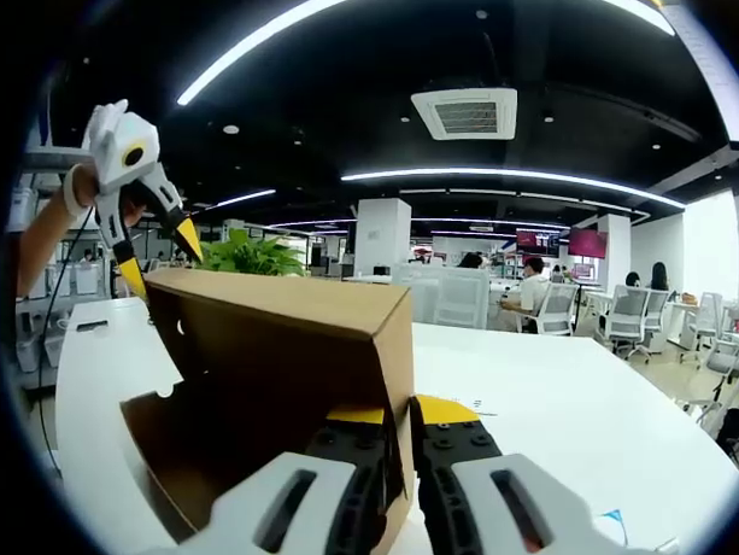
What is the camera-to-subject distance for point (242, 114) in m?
2.22

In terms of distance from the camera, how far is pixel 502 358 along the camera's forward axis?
61.9 centimetres

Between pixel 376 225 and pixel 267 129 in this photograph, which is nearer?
pixel 267 129

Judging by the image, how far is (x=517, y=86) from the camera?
1.50 meters

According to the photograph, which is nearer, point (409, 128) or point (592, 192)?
point (409, 128)

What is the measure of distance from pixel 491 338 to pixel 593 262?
3.05 meters

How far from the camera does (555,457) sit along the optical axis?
212mm

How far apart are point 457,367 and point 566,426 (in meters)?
0.32

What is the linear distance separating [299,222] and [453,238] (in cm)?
320.1

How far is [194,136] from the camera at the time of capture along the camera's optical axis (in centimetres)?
246.1

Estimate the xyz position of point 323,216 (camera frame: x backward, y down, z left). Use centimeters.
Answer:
(-517.2, -127.3, 96.9)

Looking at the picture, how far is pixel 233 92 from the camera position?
1780mm

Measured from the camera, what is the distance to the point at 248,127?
2526 millimetres

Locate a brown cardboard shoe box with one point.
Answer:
(277, 386)

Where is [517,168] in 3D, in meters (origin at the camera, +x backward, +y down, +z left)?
(-3.179, -1.715, -2.255)

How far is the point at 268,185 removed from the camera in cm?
452.0

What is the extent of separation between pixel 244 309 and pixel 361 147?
3629 millimetres

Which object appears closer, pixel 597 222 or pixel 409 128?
pixel 409 128
